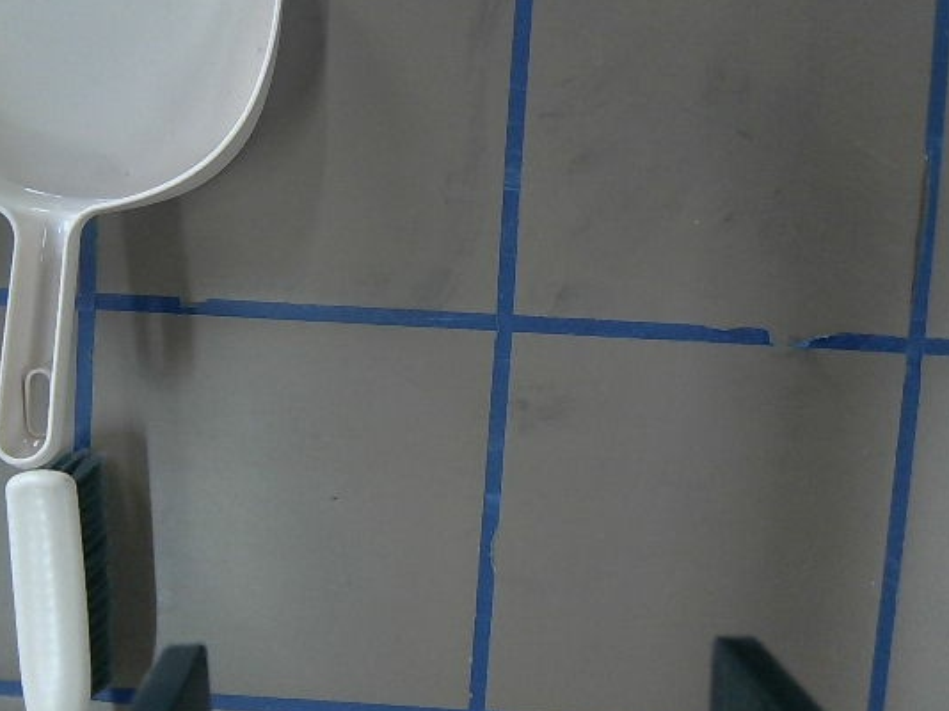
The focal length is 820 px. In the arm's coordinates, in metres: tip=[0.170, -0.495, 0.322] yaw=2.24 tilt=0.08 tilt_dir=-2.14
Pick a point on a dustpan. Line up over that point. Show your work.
Dustpan: pixel (57, 80)
Going straight down, the gripper lands at: (433, 451)
Gap right in the image ≈ -0.211 m
Gap up in the image ≈ 0.220 m
Image right, in the arm's axes = (cos(yaw), sin(yaw)) = (cos(2.24), sin(2.24)) = (-0.620, 0.784)
Image up, in the arm's axes = (-sin(yaw), cos(yaw)) = (-0.784, -0.620)
Move = gap right * image right + gap up * image up = -0.211 * (-0.620, 0.784) + 0.220 * (-0.784, -0.620) = (-0.042, -0.302) m
Goal = tip + move = (0.170, -0.495) + (-0.042, -0.302) = (0.128, -0.797) m
Length of the move = sqrt((-0.042)^2 + (-0.302)^2) = 0.305 m
Lined up before moving (within 0.02 m)? 0.305 >= 0.02, so no
